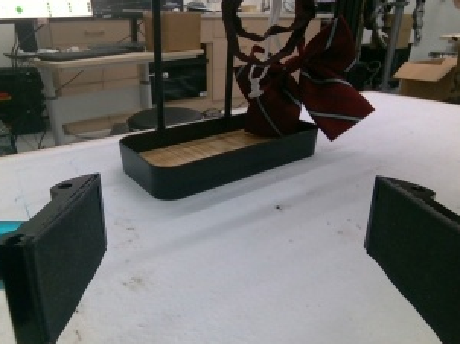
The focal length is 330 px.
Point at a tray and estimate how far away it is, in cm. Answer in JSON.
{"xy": [188, 152], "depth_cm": 35.0}
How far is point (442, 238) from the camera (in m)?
0.066
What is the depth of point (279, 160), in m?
0.334
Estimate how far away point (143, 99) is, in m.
2.024
